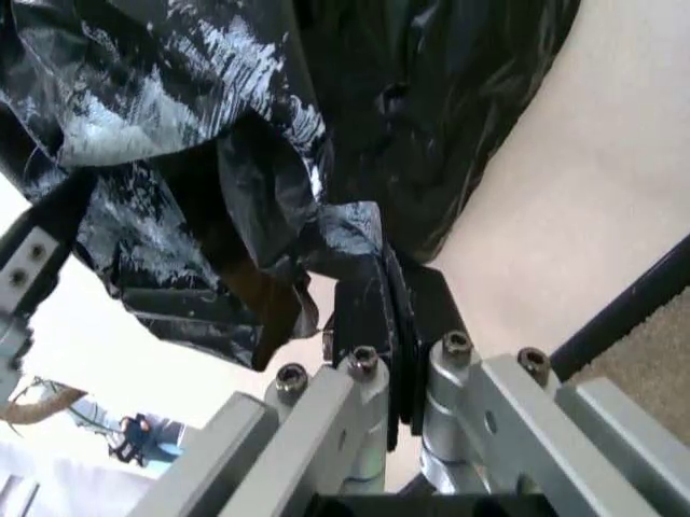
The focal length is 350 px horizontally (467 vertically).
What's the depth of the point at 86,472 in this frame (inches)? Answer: 41 in
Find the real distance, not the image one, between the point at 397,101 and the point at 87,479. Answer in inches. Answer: 49 in
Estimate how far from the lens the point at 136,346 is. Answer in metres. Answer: 0.55 m
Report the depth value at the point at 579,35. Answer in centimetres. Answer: 29 cm
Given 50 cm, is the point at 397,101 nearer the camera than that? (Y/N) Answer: Y
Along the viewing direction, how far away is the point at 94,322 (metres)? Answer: 0.52 m
